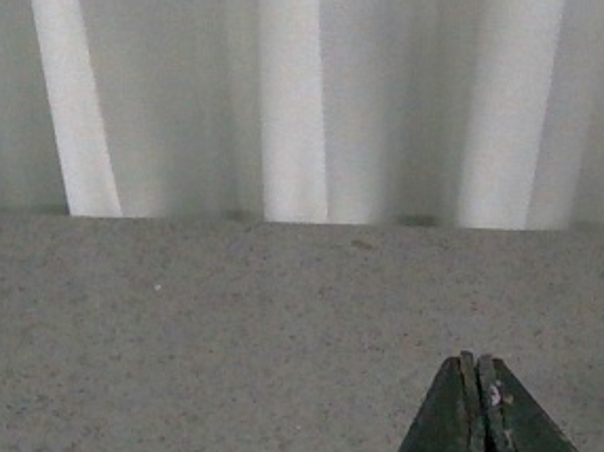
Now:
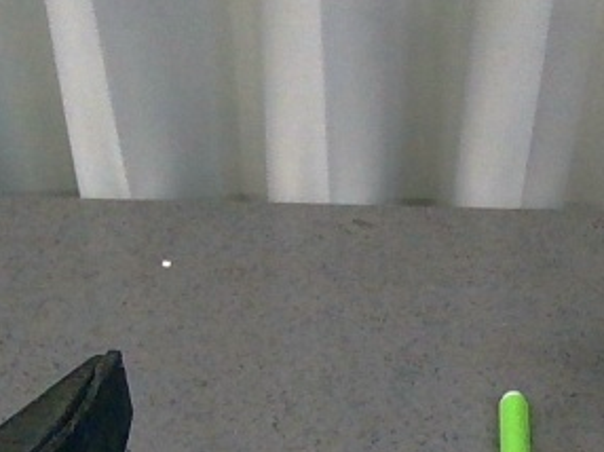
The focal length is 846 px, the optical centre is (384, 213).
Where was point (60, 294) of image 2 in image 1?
[46, 319]
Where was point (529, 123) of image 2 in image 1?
[535, 143]
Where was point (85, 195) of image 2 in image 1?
[75, 213]
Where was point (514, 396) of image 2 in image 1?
hidden
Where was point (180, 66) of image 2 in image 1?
[174, 80]
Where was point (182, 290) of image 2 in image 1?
[174, 316]
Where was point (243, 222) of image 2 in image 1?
[238, 242]
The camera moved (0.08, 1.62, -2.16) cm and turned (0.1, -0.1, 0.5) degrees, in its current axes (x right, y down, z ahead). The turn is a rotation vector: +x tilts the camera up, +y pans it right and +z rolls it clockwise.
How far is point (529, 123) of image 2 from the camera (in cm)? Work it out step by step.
In image 1: (535, 143)
Lens distortion: small
With the camera's turn undone = (535, 143) rotated by (-0.1, 0.1, -0.5) degrees = (536, 143)
Parallax in y = 143 − 123 = 20 px
Pixels from centre = 143 − 213 = -70 px
Depth = (focal length × move down − pixels from centre × move ahead) ÷ parallax = (846 × 1.62 − (-70) × (-2.16)) ÷ 20 = (1370.52 − 151.2) ÷ 20 = 1219.32 ÷ 20 = 61.0 cm
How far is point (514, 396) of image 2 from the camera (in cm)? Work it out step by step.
In image 1: hidden, so can't triangulate
Depth by eye ≈ 46.6 cm
